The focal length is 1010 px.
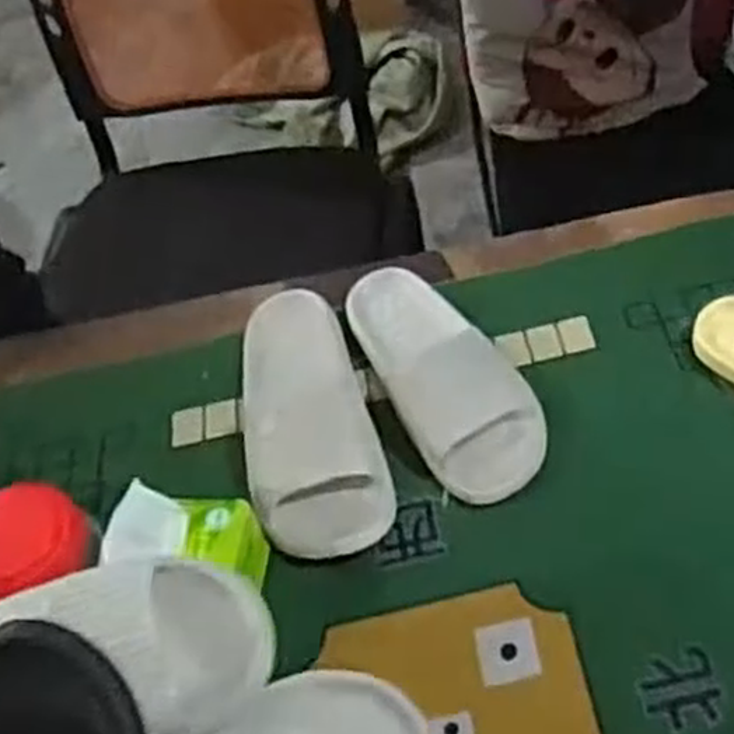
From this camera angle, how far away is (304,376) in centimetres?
86.0

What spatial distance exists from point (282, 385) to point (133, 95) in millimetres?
1617

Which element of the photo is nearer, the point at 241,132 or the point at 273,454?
the point at 273,454

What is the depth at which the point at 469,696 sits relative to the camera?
741 millimetres

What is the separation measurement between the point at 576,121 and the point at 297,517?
30.54 inches

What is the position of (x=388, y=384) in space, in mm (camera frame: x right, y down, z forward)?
(20, 14, 884)

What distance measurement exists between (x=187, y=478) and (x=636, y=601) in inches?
15.33

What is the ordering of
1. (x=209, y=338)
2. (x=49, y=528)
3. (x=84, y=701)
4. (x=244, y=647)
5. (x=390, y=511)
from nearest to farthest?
1. (x=84, y=701)
2. (x=244, y=647)
3. (x=49, y=528)
4. (x=390, y=511)
5. (x=209, y=338)

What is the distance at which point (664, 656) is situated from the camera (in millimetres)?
722

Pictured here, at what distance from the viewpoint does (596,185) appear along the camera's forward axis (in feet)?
4.528

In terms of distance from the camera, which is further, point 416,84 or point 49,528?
point 416,84

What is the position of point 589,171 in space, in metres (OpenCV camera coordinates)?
(0.313, -0.274, 1.377)

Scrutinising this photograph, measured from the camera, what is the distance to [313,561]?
825 mm

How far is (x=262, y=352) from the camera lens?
0.912m

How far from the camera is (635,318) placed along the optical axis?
0.893 meters

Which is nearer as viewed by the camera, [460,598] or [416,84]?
[460,598]

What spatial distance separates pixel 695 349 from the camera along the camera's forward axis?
85.2 centimetres

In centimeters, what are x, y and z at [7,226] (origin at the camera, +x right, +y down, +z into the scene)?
(-74.9, -30.2, 219.0)

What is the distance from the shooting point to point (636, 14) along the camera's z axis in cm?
130.9

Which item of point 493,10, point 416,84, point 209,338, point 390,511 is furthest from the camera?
point 416,84

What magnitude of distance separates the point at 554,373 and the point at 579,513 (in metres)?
0.136

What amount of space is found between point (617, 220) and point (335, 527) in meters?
0.429

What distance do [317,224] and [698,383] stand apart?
2.043 ft
